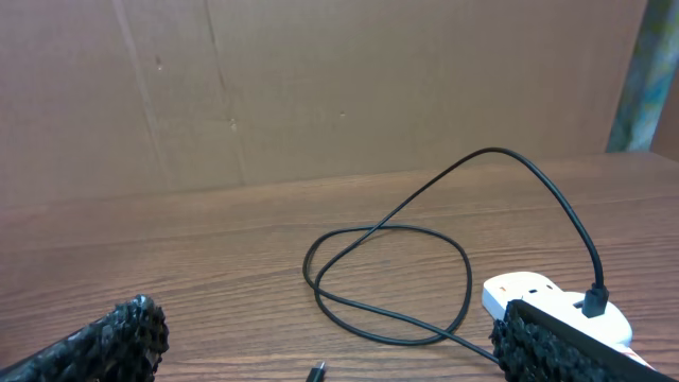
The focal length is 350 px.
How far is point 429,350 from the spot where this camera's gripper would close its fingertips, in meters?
0.236

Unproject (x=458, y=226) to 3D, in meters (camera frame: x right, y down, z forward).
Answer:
(0.163, 0.049, 0.457)

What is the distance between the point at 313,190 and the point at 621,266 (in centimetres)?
42.7

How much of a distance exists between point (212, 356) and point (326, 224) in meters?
0.233

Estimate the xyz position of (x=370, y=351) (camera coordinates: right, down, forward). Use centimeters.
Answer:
(3.0, 14.0, 29.6)

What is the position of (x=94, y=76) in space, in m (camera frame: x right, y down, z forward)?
(-0.405, -0.189, 0.572)

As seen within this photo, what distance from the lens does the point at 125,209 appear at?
60.7 centimetres

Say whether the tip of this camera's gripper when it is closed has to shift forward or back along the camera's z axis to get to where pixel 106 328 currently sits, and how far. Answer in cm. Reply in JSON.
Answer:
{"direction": "back", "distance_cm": 2.2}

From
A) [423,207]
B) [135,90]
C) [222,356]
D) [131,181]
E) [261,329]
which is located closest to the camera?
[222,356]

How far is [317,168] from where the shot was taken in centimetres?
64.0

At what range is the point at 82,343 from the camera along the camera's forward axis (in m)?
0.067

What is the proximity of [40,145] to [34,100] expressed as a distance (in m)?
0.083

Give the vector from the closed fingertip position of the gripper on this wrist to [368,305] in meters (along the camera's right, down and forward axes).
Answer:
(0.033, 0.082, 0.252)

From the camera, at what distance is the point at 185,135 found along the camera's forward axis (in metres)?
0.613

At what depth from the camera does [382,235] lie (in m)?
0.458

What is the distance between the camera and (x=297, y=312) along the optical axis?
0.346 meters

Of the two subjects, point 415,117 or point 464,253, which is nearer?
point 464,253

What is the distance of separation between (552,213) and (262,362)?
1.353 feet

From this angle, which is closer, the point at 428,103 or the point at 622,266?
the point at 622,266

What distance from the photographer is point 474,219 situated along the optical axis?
0.470 metres

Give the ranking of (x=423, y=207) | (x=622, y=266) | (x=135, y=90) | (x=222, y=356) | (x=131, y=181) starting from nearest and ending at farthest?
1. (x=222, y=356)
2. (x=622, y=266)
3. (x=423, y=207)
4. (x=135, y=90)
5. (x=131, y=181)

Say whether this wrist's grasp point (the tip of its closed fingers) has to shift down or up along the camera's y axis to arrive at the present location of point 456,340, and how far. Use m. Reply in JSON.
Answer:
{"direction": "down", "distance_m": 0.092}

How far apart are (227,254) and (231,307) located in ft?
0.336

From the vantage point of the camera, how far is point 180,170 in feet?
2.100

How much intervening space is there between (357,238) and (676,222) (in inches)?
15.56

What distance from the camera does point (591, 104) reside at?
1.961ft

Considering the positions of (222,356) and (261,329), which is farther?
(261,329)
